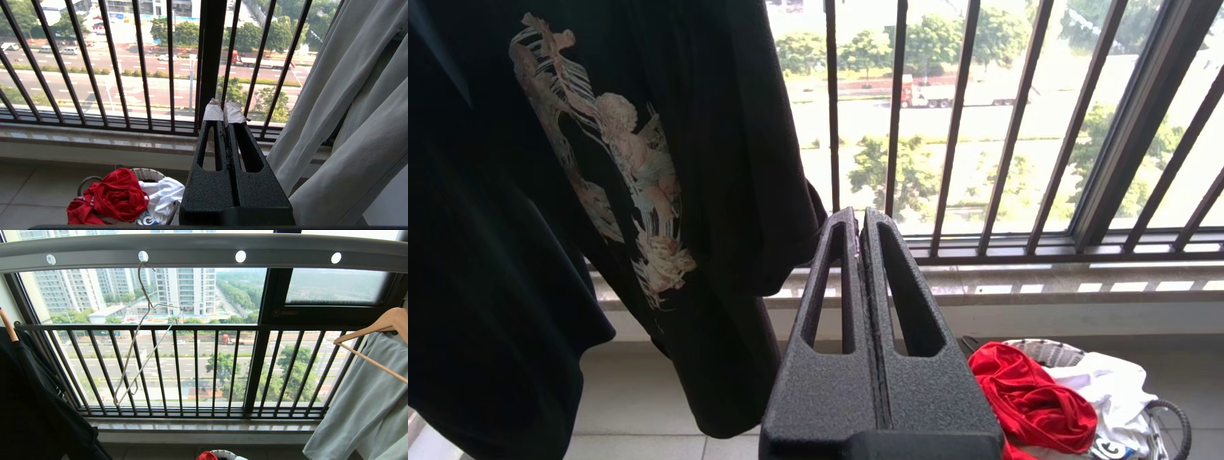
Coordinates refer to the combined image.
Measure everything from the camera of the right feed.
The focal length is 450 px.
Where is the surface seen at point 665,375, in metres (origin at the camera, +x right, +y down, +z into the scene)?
(-0.444, 0.428, 1.316)

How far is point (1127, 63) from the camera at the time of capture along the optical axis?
89.2cm

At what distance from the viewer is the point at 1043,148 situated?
1017mm

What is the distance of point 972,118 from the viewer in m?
0.96

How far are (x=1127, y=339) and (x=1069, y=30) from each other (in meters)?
0.93

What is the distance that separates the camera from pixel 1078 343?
4.244 ft

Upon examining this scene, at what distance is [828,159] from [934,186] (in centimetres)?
27.0

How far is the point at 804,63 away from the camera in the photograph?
888 millimetres

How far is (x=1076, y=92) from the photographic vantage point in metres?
0.92

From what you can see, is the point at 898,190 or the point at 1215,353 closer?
the point at 898,190

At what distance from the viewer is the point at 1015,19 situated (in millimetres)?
822

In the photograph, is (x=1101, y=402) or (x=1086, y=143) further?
(x=1086, y=143)

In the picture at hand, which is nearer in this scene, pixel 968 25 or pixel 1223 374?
pixel 968 25

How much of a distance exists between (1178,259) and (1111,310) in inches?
8.21

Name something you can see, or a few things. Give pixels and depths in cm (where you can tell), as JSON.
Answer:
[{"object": "red garment", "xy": [1030, 400], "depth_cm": 84.2}, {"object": "small white laundry basket", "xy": [1048, 349], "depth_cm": 96.8}, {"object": "black printed T-shirt", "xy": [607, 160]}]

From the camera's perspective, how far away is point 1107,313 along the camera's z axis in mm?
1207

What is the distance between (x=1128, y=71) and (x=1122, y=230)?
46.3 cm

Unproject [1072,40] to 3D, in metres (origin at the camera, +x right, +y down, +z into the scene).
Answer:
(0.482, -0.355, 0.850)
